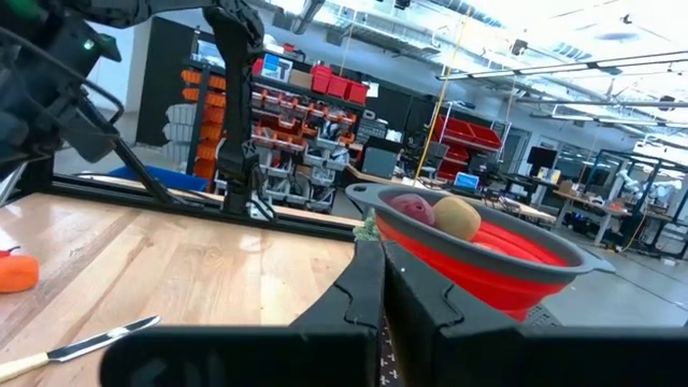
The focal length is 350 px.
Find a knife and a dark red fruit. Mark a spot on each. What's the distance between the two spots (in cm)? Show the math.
Knife: pixel (60, 355), depth: about 32.3 cm
Dark red fruit: pixel (406, 203), depth: about 29.6 cm
Difference across the image: about 35.2 cm
Depth difference = 32.3 - 29.6 = 2.7 cm
Distance = sqrt(difference across the image^2 + depth difference^2) = sqrt(35.2^2 + 2.7^2) = 35.3 cm
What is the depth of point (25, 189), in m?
0.628
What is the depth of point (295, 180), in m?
2.499
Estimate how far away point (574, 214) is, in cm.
592.1
